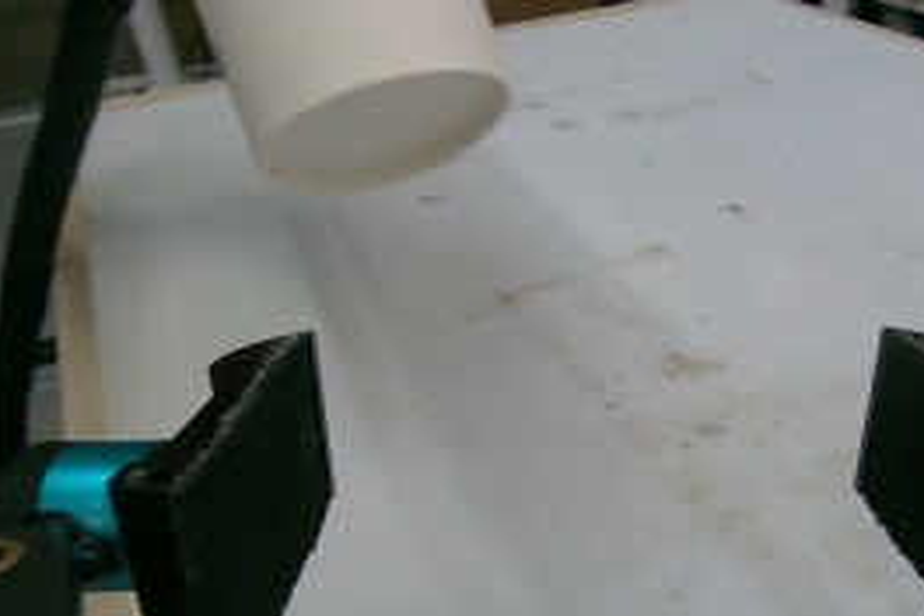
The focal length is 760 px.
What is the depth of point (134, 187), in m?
0.37
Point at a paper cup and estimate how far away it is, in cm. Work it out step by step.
Location: (369, 85)
Edge pixels: (236, 96), (509, 96)
Span in pixels = 509 - 236 = 273 px
Actual span ≈ 5.2 cm
Depth = focal length · actual span / span in pixels = 760 · 5.2 / 273 = 14.5 cm
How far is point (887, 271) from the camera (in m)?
0.29
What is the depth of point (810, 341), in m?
0.26
